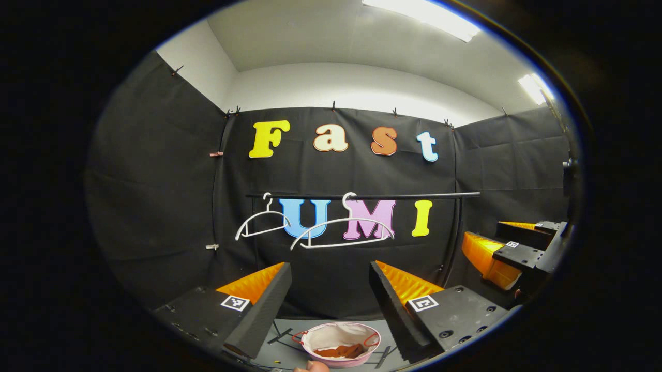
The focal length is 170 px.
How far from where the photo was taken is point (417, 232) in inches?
39.17

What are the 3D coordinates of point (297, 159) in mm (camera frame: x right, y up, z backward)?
(-224, 224, -1056)

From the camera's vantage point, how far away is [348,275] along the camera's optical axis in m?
0.961

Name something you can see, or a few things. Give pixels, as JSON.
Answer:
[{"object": "clothes", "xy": [341, 352]}]

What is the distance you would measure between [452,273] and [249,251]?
4.700 feet

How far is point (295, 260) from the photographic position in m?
0.973

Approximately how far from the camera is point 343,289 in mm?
951

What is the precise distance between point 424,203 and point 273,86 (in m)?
1.941

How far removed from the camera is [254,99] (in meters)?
1.386

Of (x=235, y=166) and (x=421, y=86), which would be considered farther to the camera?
(x=421, y=86)

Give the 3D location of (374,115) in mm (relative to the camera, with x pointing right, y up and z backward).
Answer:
(323, 630, -1097)

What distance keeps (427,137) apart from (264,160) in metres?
1.187

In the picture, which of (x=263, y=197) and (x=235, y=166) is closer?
(x=263, y=197)

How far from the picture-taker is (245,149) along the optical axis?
3.410 ft

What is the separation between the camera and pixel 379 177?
40.16 inches

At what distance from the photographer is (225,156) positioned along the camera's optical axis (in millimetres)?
1020

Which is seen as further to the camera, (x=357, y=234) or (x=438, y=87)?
(x=438, y=87)

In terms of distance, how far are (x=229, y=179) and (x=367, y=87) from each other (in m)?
1.637
